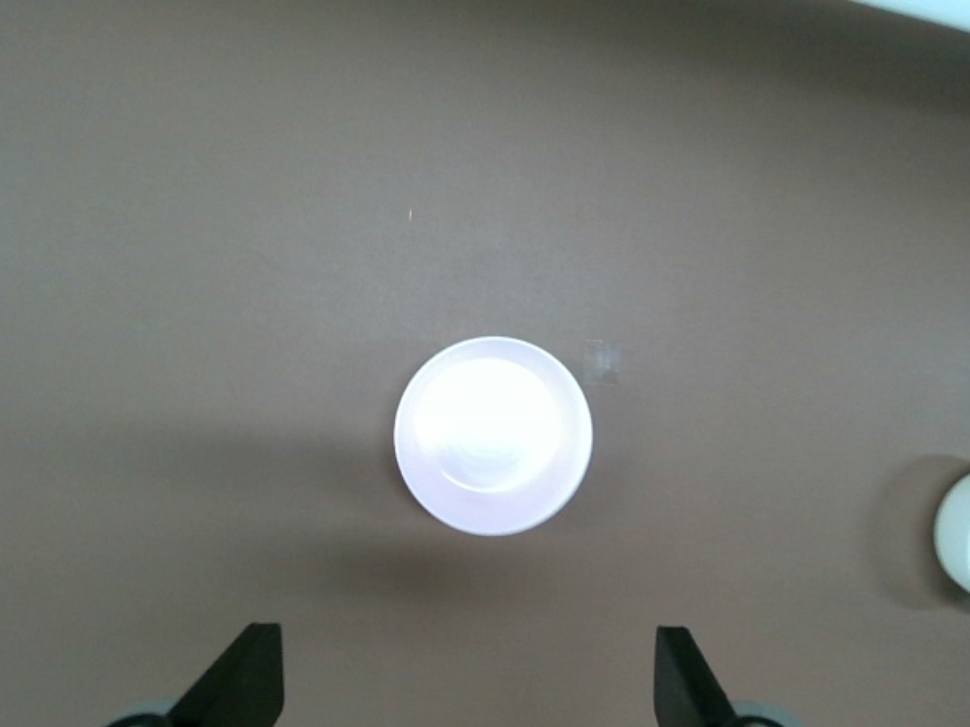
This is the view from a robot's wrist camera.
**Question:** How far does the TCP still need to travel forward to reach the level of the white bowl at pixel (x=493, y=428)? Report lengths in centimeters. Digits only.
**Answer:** 26.2

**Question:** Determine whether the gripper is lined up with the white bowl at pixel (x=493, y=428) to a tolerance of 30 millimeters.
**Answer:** yes

